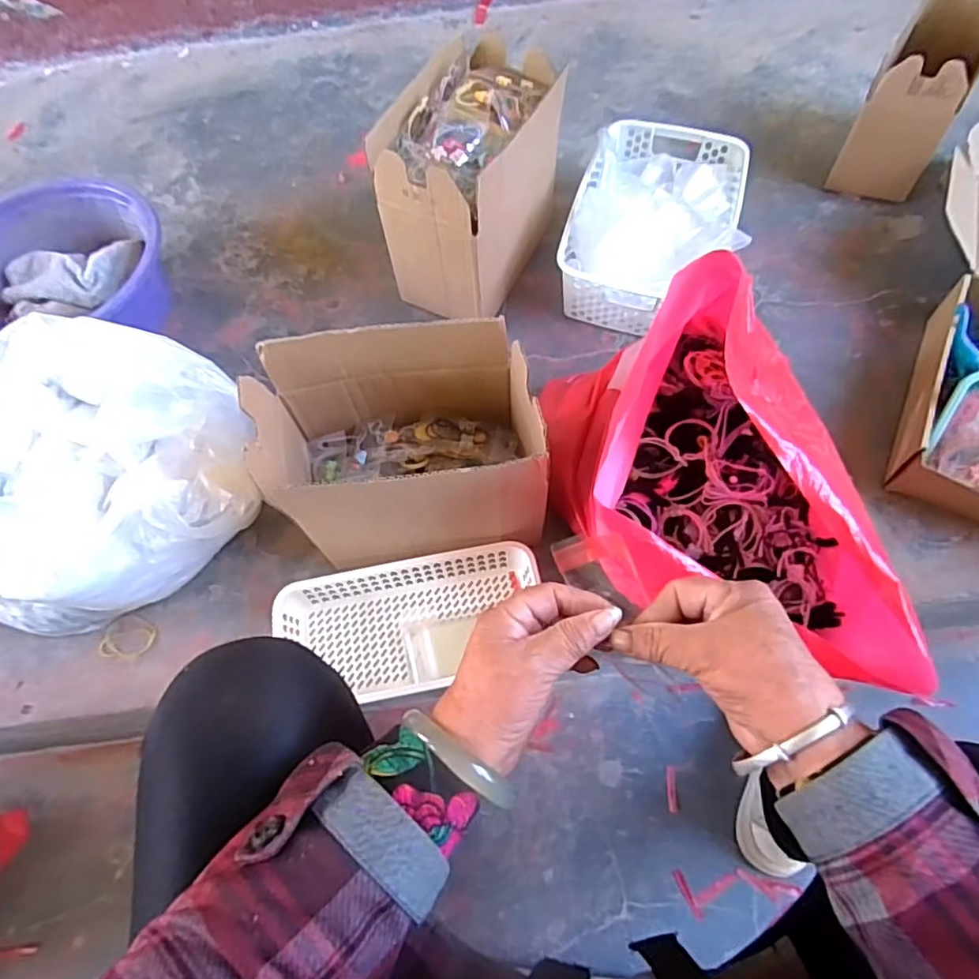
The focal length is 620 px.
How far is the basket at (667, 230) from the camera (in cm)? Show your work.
Endpoints: (636, 119), (636, 336)
Physical size ~ 27.9 cm
Size in the image = 336 - 119 = 217 px
Depth = focal length * physical size / size in the image = 620 * 27.9 / 217 = 79.7 cm
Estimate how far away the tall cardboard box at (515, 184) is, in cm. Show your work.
Endpoints: (481, 32), (449, 318)
Physical size ~ 36.0 cm
Size in the image = sqrt((481 - 449)**2 + (318 - 32)**2) = 288 px
Depth = focal length * physical size / size in the image = 620 * 36.0 / 288 = 77.5 cm
